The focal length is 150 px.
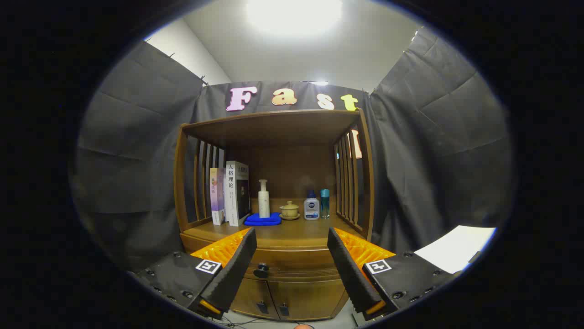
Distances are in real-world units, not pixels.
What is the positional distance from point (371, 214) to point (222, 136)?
1.815 ft

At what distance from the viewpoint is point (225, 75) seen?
7.238ft

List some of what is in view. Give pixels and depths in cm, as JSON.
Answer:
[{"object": "drawer knob", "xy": [262, 270], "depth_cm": 27.4}, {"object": "folded cloth", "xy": [256, 219], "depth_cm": 50.7}, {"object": "lidded cup", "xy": [289, 210], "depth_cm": 56.6}, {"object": "wooden cabinet", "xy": [273, 256], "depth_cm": 30.2}, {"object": "countertop", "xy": [292, 233], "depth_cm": 41.7}, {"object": "pump bottle", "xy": [263, 198], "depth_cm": 56.8}]

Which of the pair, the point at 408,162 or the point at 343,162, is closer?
the point at 343,162

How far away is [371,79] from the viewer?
2035mm

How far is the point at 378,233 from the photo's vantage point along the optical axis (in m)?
1.027

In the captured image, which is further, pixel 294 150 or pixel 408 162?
pixel 408 162

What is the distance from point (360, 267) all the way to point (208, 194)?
1.917 ft

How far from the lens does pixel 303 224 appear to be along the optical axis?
0.514 m

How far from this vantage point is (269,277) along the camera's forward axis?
293mm

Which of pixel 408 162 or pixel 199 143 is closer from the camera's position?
pixel 199 143

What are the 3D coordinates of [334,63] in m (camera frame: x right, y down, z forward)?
(0.687, -2.234, 1.965)

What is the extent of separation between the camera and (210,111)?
1142 millimetres

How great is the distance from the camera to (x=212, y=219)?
1.637 ft

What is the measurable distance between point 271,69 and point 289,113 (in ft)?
9.209

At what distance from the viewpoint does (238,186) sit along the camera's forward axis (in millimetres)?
511

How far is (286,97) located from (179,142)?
134.8cm

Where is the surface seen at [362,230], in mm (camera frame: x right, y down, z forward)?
(180, 186, 352)
